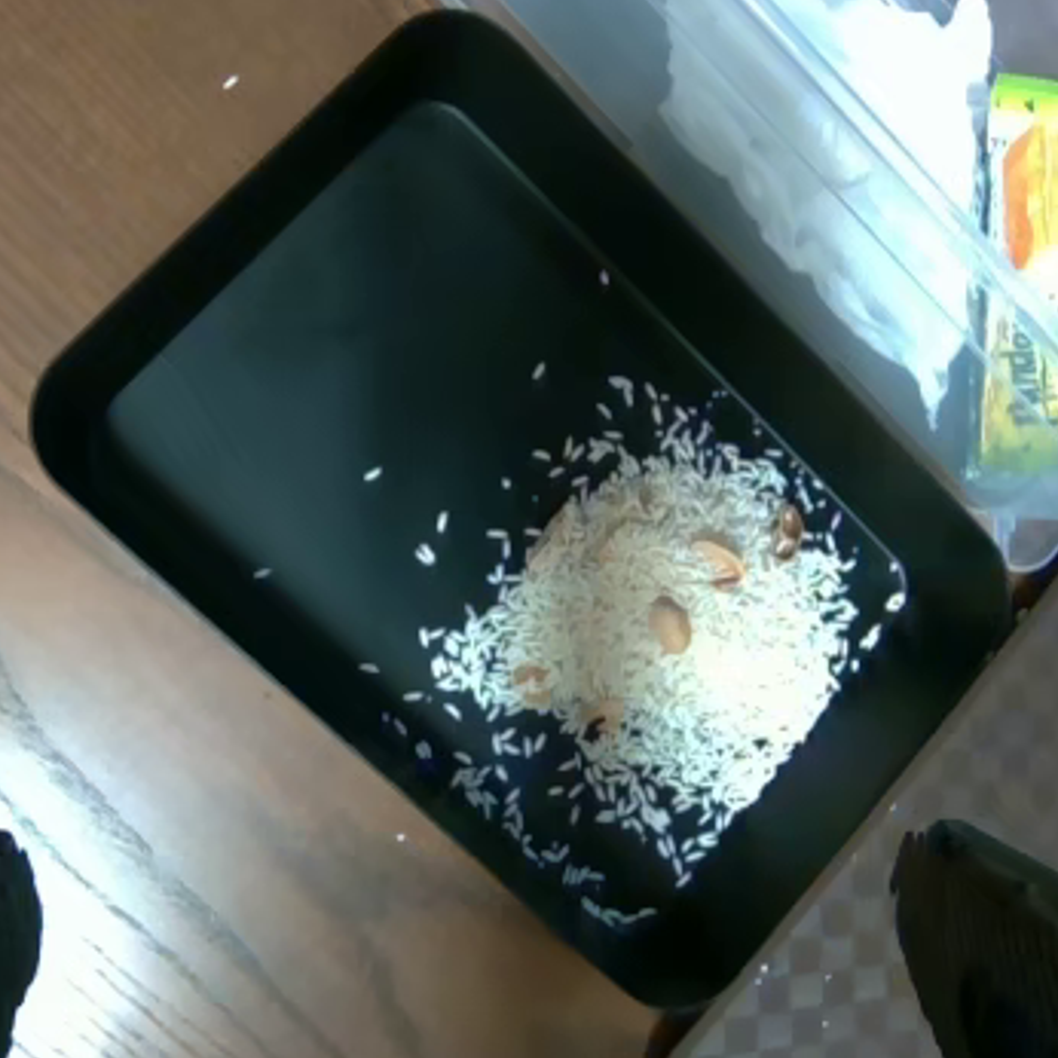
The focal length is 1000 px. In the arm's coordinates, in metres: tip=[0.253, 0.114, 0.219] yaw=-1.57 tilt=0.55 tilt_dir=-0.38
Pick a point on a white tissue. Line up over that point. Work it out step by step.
White tissue: pixel (851, 224)
Spot straight below the gripper: (297, 666)
Offset right in the picture: about 0.163 m
Offset up in the picture: about 0.139 m
Picture right, in the arm's axes = (cos(yaw), sin(yaw)) = (cos(-1.57), sin(-1.57)) = (0.001, -1.000)
Picture up, in the arm's axes = (-sin(yaw), cos(yaw)) = (1.000, 0.001)
Move = offset right * picture right + offset up * picture up = 0.163 * (0.001, -1.000) + 0.139 * (1.000, 0.001) = (0.139, -0.163) m
New position = tip + move = (0.253, 0.114) + (0.139, -0.163) = (0.392, -0.049) m
Length of the move = sqrt(0.139^2 + (-0.163)^2) = 0.214 m
Lined up before the move (within 0.02 m)? 0.214 >= 0.02, so no
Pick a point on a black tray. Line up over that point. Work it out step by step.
Black tray: pixel (441, 249)
Spot straight below the gripper: (297, 666)
Offset right in the picture: about 0.045 m
Offset up in the picture: about 0.138 m
Picture right, in the arm's axes = (cos(yaw), sin(yaw)) = (cos(-1.57), sin(-1.57)) = (0.001, -1.000)
Picture up, in the arm's axes = (-sin(yaw), cos(yaw)) = (1.000, 0.001)
Move = offset right * picture right + offset up * picture up = 0.045 * (0.001, -1.000) + 0.138 * (1.000, 0.001) = (0.138, -0.045) m
New position = tip + move = (0.253, 0.114) + (0.138, -0.045) = (0.391, 0.069) m
Length of the move = sqrt(0.138^2 + (-0.045)^2) = 0.145 m
Lined up before the move (within 0.02 m)? 0.145 >= 0.02, so no
